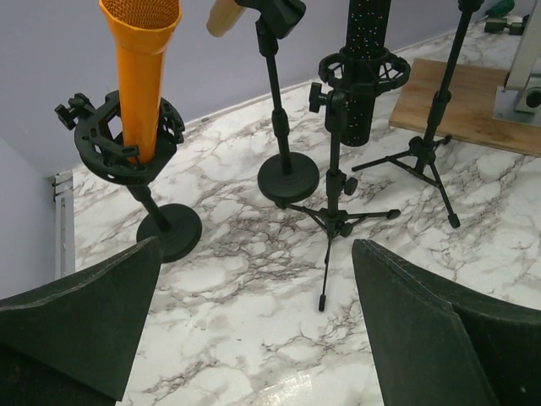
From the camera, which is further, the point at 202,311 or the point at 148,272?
the point at 202,311

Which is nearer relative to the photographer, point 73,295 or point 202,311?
point 73,295

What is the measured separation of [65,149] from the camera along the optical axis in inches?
26.63

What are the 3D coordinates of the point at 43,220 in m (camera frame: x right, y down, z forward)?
(-0.437, 0.025, 0.625)

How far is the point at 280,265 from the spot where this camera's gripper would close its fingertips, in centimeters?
35.8

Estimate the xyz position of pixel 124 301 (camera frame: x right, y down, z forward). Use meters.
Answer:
(-0.050, 0.032, 0.112)

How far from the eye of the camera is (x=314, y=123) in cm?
67.5

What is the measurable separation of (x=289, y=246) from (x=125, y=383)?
0.41 meters

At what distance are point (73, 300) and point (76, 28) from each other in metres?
0.61

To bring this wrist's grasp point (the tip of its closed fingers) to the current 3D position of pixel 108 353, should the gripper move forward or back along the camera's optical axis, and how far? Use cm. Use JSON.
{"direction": "back", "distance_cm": 4.8}

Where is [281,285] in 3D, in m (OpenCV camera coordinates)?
(0.012, 0.114, 0.481)

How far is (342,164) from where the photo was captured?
1.969ft

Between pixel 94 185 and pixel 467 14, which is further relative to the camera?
pixel 94 185

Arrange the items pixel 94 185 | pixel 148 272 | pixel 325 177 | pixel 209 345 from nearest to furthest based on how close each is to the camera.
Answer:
pixel 148 272
pixel 209 345
pixel 325 177
pixel 94 185

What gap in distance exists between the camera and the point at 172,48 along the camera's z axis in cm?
60.9

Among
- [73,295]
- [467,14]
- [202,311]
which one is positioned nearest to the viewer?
[73,295]

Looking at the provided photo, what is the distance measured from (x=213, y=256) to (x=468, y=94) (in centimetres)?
58.0

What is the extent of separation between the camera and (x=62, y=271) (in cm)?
56.4

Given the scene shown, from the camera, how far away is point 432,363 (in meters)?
0.08

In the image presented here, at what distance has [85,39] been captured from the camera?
54.6cm

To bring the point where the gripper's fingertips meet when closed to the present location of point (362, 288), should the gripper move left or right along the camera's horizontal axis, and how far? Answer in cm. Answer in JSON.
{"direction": "right", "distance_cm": 4.3}

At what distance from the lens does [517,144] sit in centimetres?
56.2

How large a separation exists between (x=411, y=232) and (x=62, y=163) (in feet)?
2.29

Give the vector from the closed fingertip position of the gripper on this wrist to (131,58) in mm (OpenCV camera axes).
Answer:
(-93, -122, 80)

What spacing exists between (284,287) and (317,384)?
13.3 cm

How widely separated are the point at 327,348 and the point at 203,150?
0.44m

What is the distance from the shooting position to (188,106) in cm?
71.3
